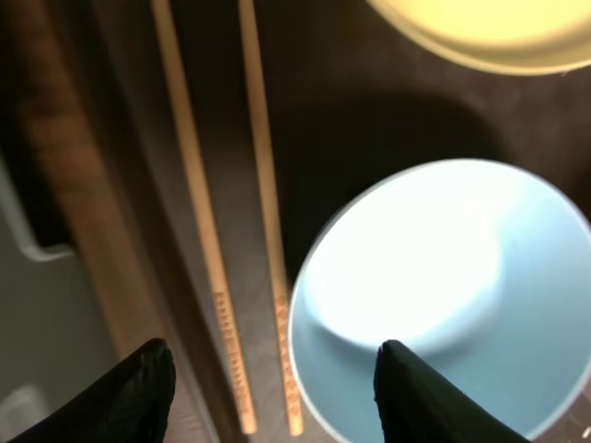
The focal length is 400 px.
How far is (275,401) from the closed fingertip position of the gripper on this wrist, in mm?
113

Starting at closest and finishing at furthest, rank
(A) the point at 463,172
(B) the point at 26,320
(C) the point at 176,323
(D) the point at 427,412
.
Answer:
(D) the point at 427,412
(B) the point at 26,320
(A) the point at 463,172
(C) the point at 176,323

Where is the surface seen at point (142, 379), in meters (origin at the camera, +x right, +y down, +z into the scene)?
(-0.029, 0.030, 0.073)

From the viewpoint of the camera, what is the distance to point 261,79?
169 millimetres

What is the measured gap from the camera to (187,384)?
187 millimetres

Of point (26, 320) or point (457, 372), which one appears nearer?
point (26, 320)

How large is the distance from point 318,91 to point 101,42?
0.093 meters

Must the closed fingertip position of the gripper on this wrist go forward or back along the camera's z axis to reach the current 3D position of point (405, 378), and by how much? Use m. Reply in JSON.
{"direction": "back", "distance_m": 0.018}

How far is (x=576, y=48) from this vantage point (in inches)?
7.01

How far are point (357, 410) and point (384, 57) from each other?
0.150m

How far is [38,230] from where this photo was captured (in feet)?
0.549

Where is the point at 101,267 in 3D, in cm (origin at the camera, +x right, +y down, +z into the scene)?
(-8.8, 2.1, 17.5)

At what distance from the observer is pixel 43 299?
0.142 meters

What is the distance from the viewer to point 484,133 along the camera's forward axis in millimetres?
187

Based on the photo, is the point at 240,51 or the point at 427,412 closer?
the point at 427,412

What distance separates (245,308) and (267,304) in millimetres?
10

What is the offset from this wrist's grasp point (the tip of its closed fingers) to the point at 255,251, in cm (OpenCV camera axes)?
(-1.1, -2.0, 8.6)

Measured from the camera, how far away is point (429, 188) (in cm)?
18.1

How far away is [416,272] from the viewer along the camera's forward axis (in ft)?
0.629

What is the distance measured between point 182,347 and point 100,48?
136mm

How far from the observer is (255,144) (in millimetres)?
173

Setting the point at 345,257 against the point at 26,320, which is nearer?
the point at 26,320

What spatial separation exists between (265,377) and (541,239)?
5.23 inches

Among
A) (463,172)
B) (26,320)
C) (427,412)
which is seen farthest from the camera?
(463,172)

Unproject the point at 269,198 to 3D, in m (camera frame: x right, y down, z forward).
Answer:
(-0.012, -0.010, 0.177)

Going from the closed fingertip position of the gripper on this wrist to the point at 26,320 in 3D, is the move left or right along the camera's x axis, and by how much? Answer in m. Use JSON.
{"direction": "left", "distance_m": 0.085}

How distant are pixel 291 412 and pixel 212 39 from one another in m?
0.175
